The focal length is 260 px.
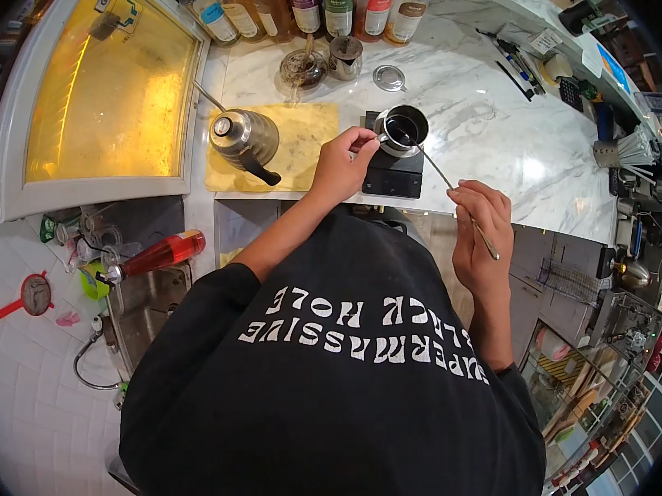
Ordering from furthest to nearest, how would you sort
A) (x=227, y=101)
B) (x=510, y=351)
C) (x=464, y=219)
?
(x=227, y=101) → (x=510, y=351) → (x=464, y=219)

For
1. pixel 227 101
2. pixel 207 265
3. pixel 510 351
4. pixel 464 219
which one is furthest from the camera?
pixel 207 265

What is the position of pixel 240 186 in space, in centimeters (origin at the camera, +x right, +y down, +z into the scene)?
(-20.5, -14.2, 54.5)

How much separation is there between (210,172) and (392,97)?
0.452 meters

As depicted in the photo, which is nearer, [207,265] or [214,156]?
[214,156]

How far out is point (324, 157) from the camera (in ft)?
1.198

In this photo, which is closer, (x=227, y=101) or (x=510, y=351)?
(x=510, y=351)

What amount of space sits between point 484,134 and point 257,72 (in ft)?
1.871

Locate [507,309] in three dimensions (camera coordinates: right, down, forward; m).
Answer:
(0.242, 0.080, 0.279)

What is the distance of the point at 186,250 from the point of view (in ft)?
1.701

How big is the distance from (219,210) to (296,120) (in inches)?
11.32

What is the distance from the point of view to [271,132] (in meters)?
0.483

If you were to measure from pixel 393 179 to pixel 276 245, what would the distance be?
30.5 cm

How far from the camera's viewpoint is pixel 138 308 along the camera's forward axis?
2.391 feet

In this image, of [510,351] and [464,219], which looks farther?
[510,351]

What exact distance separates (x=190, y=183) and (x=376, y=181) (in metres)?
0.440

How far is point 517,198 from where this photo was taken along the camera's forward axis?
53.0cm

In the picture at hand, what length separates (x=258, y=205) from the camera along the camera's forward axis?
2.608 ft

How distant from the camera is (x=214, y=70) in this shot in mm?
479

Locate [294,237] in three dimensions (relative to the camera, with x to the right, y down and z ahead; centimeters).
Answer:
(-5.2, -1.5, 36.2)

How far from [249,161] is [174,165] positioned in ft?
0.669

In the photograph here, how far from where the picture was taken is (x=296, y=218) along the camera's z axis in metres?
0.358

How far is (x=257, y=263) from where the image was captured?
354 millimetres
